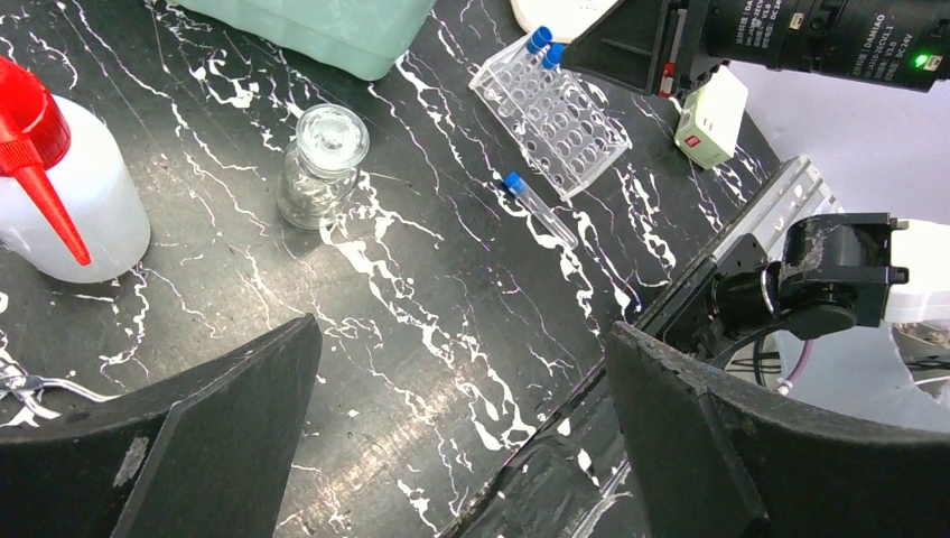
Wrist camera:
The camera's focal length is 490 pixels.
In image coordinates where x increases rightward, what sign, negative or positive, does the horizontal displacement from the squeeze bottle located at (74, 193) to the blue cap located at (542, 36) have?
positive
If the squeeze bottle located at (74, 193) were slid straight toward the blue cap located at (542, 36), would it move right or left across the image?
right
